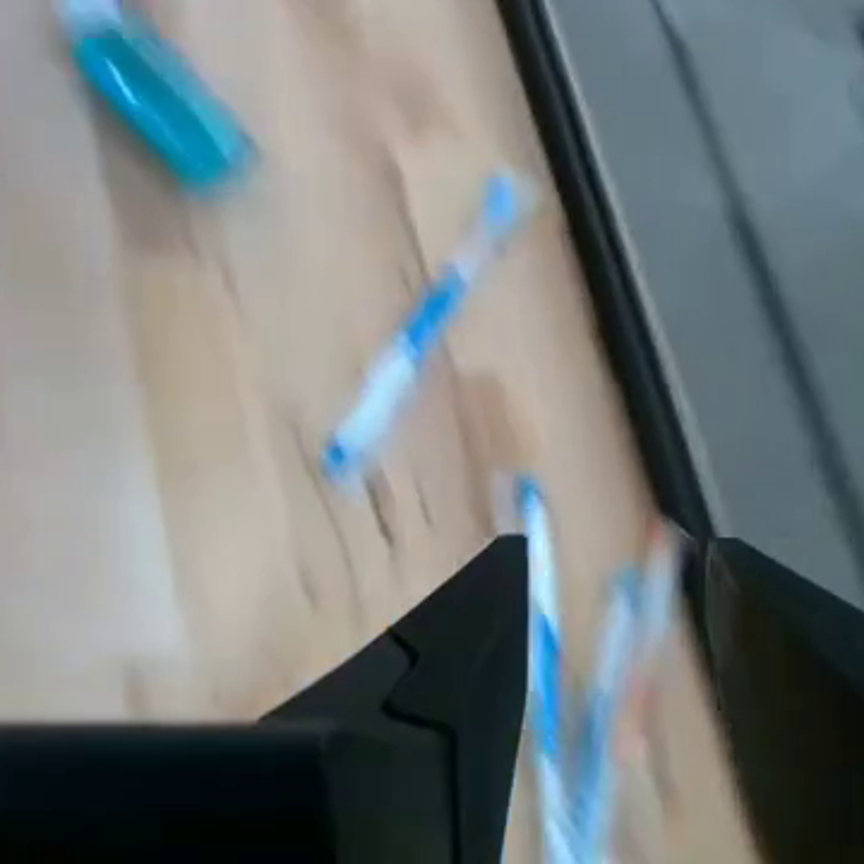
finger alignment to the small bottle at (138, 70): 17.0 cm to the left / 8.3 cm up
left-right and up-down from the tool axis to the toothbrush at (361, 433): 8.6 cm to the left / 5.6 cm down
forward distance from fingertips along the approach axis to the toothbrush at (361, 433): 20.4 cm
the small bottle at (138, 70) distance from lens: 30.2 cm
